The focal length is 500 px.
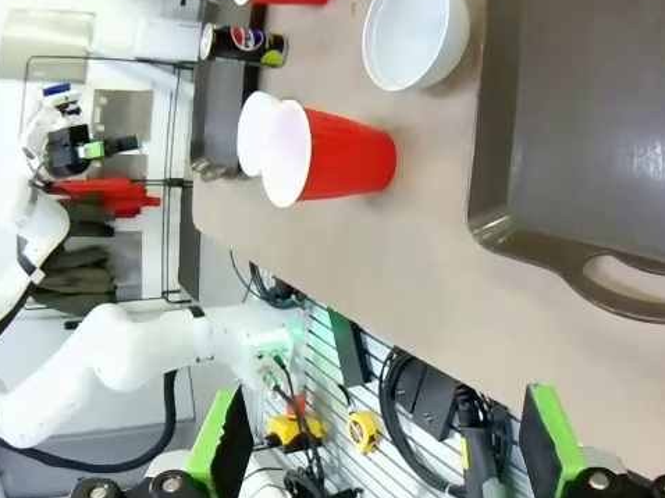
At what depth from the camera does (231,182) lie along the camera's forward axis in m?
0.89

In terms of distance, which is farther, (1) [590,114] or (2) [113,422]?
(2) [113,422]

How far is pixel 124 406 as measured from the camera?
156.68 inches

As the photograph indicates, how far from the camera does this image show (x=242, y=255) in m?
0.85

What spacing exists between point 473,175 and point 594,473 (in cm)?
29.9

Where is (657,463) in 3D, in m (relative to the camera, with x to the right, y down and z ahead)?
(0.208, 0.140, 0.257)

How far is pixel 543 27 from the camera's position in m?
0.32

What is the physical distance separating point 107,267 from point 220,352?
3097 mm

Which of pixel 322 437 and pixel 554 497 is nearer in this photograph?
pixel 554 497

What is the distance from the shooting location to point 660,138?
25.6 cm

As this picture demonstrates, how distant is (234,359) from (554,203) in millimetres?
764

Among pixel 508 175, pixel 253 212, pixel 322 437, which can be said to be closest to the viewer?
pixel 508 175

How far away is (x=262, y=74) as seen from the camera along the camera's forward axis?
2.508ft

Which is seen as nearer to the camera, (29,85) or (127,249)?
(29,85)

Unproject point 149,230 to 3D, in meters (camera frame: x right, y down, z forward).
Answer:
(-1.426, -0.147, 3.759)

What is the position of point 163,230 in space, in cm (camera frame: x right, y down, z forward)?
(-132.8, -14.8, 381.4)

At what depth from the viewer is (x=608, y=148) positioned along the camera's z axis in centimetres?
28.9

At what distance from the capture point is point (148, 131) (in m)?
3.64

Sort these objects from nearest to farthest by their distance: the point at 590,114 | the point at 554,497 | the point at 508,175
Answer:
the point at 554,497, the point at 590,114, the point at 508,175

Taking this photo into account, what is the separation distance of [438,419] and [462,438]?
78mm

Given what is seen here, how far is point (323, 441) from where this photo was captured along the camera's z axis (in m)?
0.92

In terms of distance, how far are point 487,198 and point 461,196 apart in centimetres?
4.7

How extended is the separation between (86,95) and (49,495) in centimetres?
352.1
